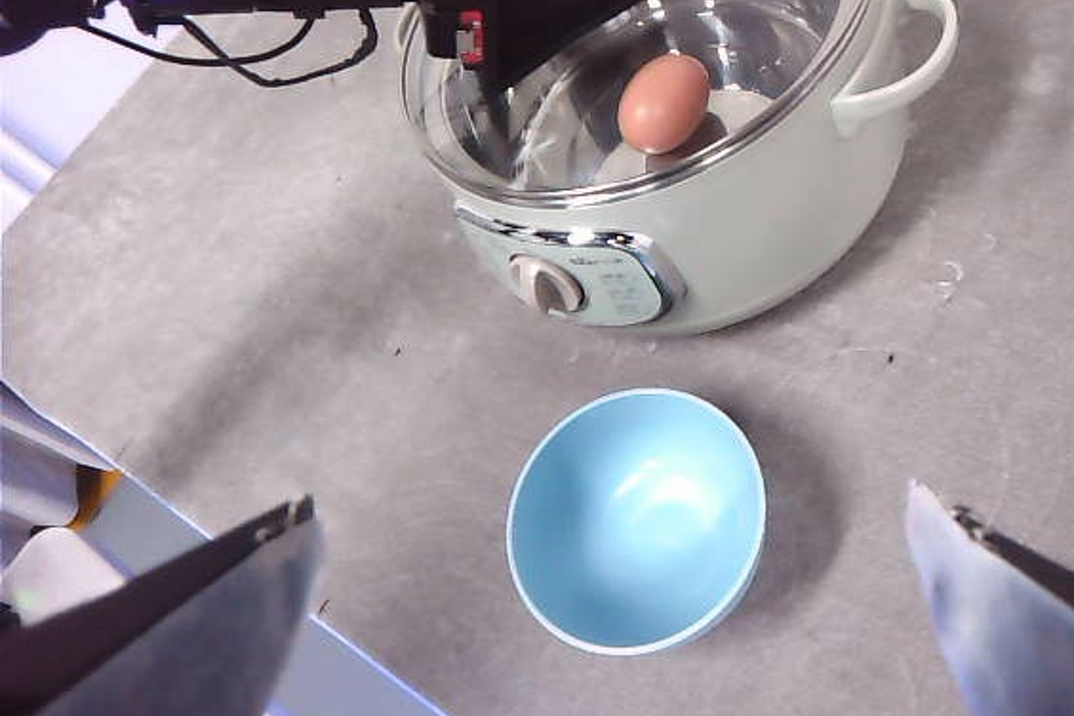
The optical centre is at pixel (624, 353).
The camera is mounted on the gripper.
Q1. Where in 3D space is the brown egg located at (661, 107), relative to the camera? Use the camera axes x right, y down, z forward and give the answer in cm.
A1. (1.9, -12.8, 44.7)

